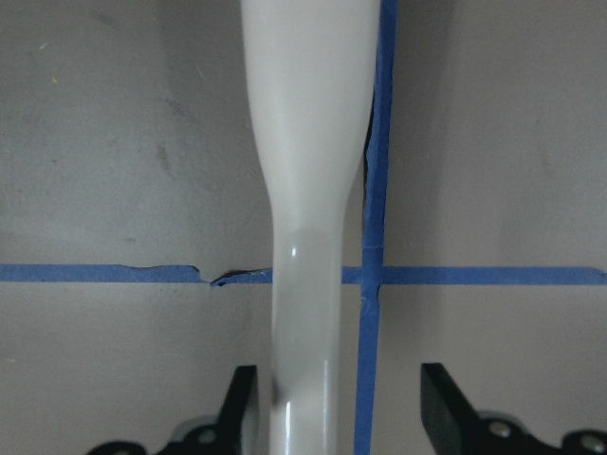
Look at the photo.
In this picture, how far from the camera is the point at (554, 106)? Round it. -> That's 7 in.
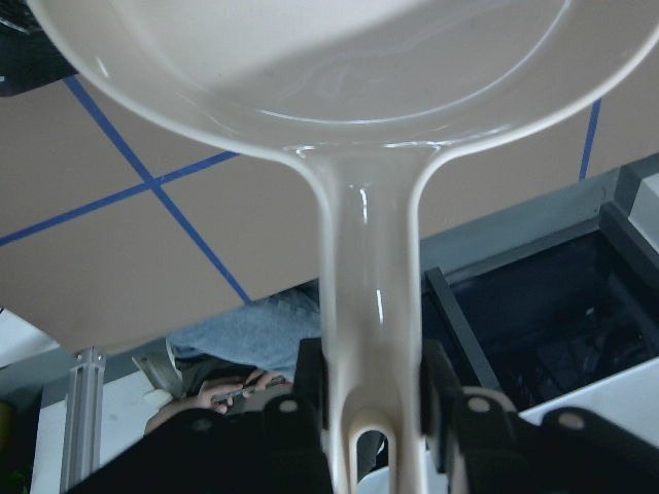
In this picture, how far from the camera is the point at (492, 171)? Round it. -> That's 23 in.
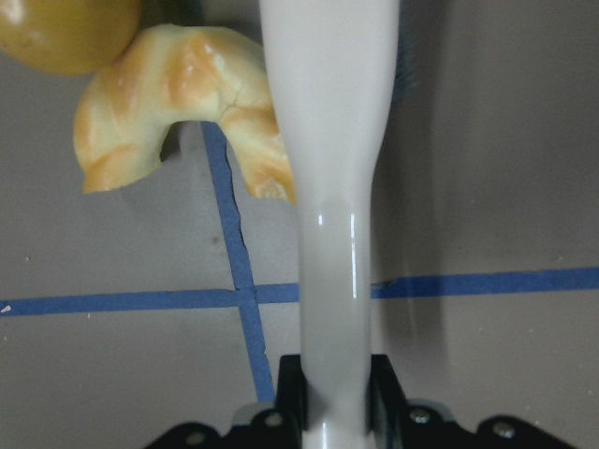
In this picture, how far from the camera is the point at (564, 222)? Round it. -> That's 7 in.
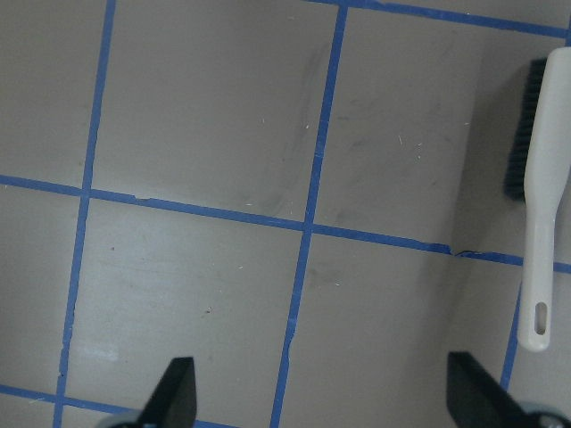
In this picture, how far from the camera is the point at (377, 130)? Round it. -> That's 17 in.
